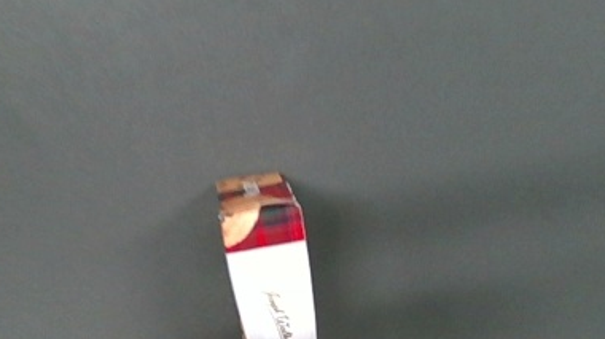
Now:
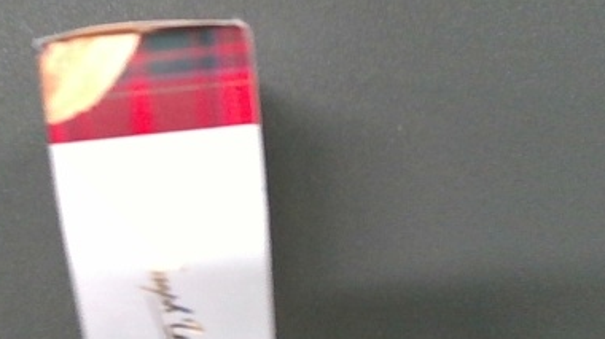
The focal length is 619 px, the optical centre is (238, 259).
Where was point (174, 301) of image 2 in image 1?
[277, 308]
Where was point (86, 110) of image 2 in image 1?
[240, 242]
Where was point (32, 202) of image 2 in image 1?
[183, 249]
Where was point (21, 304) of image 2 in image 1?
[179, 298]
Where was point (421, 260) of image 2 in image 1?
[376, 262]
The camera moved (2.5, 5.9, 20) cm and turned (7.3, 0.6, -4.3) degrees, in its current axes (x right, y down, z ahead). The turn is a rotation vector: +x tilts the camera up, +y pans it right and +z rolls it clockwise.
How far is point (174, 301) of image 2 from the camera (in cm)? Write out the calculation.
In image 1: (277, 308)
Lens distortion: small
Corrected for the turn = (277, 308) rotated by (-7.3, -0.6, 4.3) degrees = (264, 391)
Parallax in x = 264 - 174 = 90 px
Pixels from centre = 264 - 238 = 26 px
Depth = (focal length · move right - pixels from centre · move ahead) / parallax = (619 · 2.5 - 26 · 20) / 90 = (1547.5 - 520) / 90 = 1027.5 / 90 = 11.4 cm
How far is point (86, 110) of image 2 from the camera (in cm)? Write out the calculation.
In image 1: (240, 242)
Lens distortion: small
Corrected for the turn = (240, 242) rotated by (-7.3, -0.6, 4.3) degrees = (232, 321)
Parallax in y = 321 - 110 = 211 px
Pixels from centre = 321 - 259 = 62 px
Depth = (focal length · move down - pixels from centre · move ahead) / parallax = (619 · 5.9 - 62 · 20) / 211 = (3652.1 - 1240) / 211 = 2412.1 / 211 = 11.4 cm
